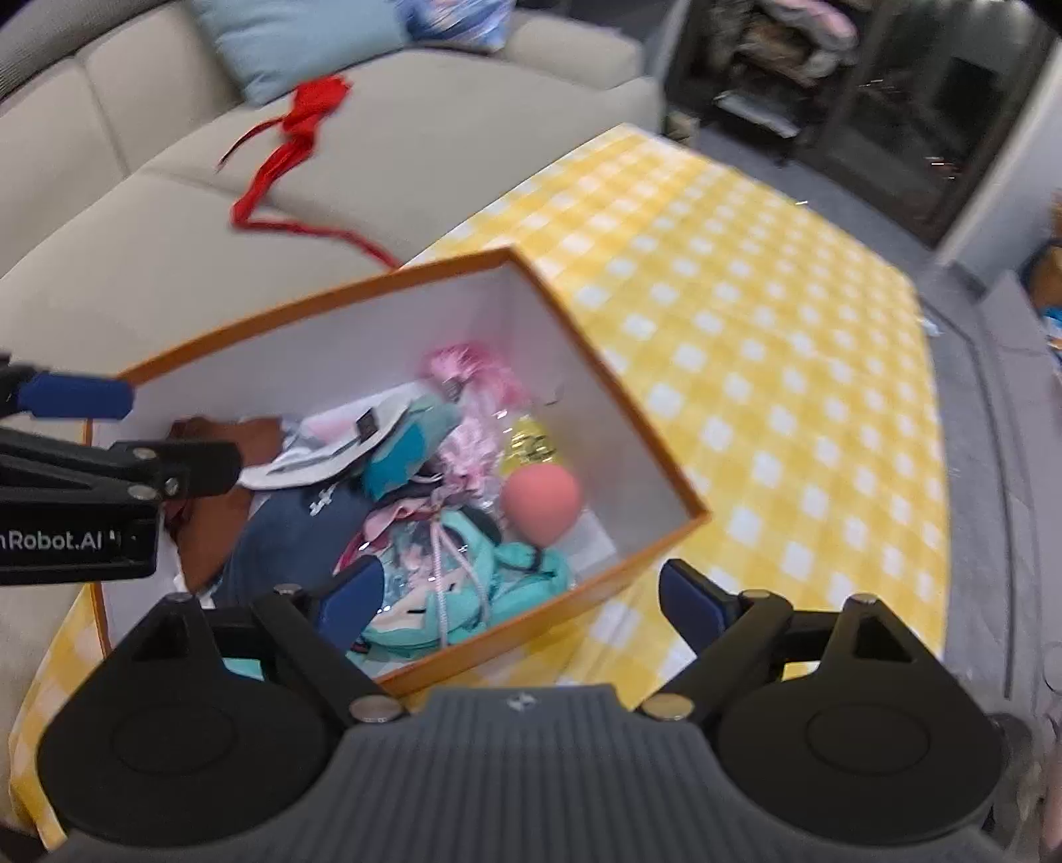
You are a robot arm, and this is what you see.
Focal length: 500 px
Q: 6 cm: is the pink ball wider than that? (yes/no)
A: no
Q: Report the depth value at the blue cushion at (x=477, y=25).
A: The camera is 79.8 cm from the blue cushion at (x=477, y=25).
